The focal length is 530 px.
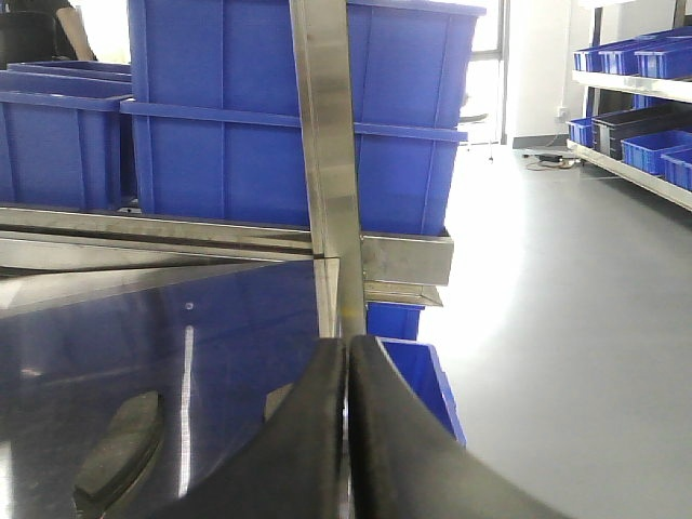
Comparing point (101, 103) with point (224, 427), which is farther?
point (101, 103)

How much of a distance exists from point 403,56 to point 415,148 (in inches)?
4.84

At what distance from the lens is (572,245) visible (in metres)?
2.905

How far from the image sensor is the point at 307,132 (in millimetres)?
650

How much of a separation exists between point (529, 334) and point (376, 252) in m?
1.539

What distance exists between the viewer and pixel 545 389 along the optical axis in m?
1.773

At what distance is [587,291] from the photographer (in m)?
2.408

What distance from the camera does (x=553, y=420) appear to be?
5.378ft

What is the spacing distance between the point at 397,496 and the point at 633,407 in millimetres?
1897

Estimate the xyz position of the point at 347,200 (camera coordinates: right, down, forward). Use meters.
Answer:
(0.002, -0.055, 0.674)

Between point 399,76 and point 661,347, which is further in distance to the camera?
point 661,347

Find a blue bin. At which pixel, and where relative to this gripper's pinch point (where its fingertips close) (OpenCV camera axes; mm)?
(415, 373), offset (172, 290, 1199)

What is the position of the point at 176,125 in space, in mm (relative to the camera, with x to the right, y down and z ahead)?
(-232, -163, 738)

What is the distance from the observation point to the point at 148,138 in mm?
747

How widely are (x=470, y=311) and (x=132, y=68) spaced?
1848mm

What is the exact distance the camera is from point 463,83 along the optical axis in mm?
727

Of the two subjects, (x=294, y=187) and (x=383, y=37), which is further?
(x=294, y=187)

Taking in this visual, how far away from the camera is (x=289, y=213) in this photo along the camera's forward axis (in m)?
0.778
